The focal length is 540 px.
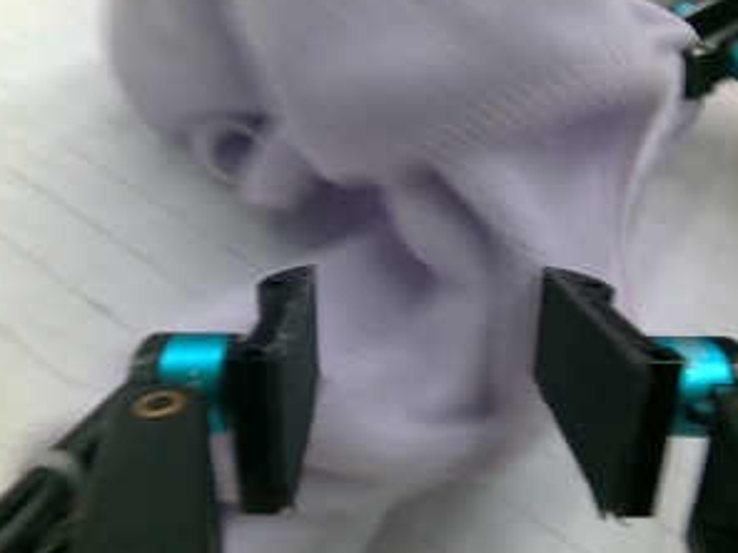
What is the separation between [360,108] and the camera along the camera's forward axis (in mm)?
119

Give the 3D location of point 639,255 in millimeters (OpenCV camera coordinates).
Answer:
(109, -8, 215)

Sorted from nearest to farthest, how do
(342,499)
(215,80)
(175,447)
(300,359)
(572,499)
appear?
(175,447), (300,359), (342,499), (572,499), (215,80)

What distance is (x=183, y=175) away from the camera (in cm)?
18.9

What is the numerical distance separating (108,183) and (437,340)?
0.12 meters

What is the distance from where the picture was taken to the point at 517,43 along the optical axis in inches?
4.54

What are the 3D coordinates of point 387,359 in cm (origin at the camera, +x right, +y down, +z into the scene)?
(0.5, 2.0, 13.1)

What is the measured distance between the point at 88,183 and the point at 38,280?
4.2 cm

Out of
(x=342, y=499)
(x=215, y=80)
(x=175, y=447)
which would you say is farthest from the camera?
(x=215, y=80)

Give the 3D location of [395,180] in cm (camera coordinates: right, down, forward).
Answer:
(0.6, -2.3, 13.0)

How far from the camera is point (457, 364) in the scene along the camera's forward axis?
0.12 meters

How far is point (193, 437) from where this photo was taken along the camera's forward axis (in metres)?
0.06

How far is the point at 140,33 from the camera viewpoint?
166 mm

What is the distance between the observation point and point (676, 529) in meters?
0.14

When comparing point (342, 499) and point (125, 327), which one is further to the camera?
point (125, 327)

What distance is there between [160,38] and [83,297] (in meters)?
0.08

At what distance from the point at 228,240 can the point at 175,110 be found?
4.6 centimetres

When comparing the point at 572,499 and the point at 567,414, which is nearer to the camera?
the point at 567,414

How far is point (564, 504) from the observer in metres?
0.14

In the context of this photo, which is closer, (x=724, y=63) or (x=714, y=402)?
(x=714, y=402)

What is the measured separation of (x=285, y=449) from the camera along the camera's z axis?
0.08m

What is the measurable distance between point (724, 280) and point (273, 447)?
0.703 ft

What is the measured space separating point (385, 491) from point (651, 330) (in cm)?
12.4
